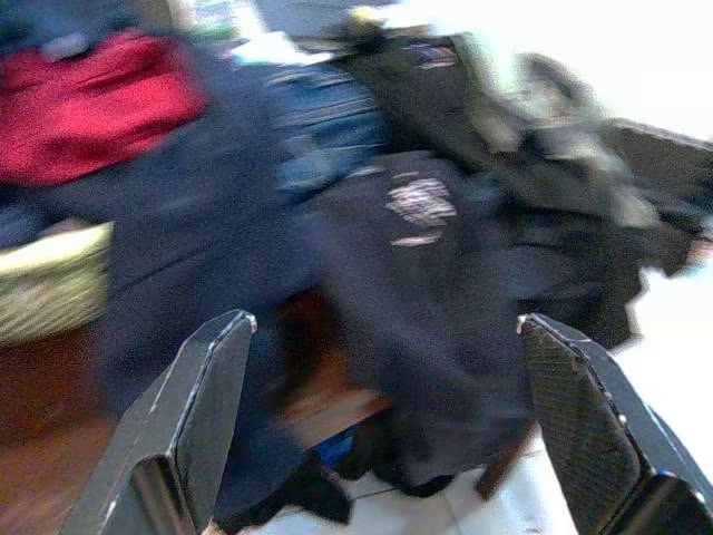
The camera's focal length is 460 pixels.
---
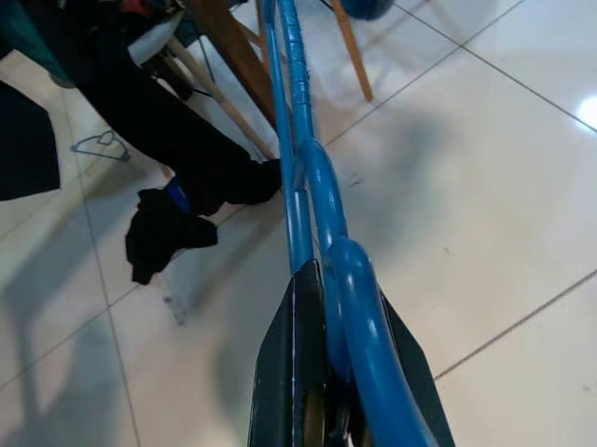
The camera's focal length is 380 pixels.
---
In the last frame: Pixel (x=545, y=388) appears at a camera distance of 0.631 meters.
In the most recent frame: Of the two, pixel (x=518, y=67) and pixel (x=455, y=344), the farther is pixel (x=518, y=67).
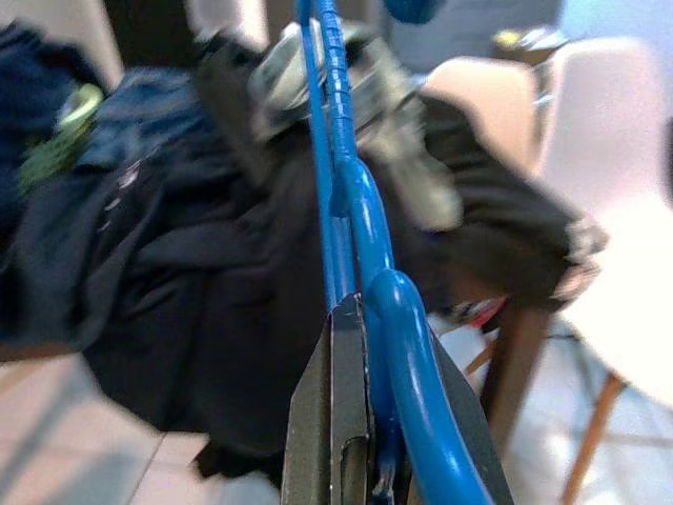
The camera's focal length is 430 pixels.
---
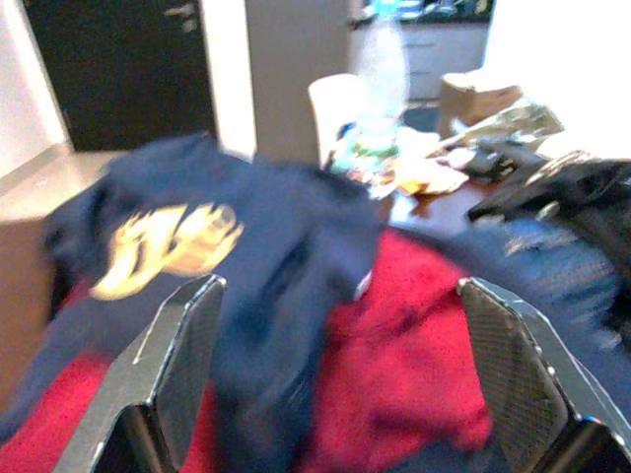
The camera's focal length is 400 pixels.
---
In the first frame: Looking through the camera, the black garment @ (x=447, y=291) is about 0.273 meters away.
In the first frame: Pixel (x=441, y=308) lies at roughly 0.265 meters from the camera.
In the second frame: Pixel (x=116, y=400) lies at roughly 0.903 meters from the camera.
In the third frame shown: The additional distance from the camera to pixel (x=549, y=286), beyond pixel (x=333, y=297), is 0.188 meters.
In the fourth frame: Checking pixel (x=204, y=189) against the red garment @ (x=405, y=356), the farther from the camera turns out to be pixel (x=204, y=189).
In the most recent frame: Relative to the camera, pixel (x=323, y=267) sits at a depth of 0.184 meters.
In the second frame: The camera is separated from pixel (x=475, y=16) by 0.960 meters.
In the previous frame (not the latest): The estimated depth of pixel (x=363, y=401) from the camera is 0.069 meters.
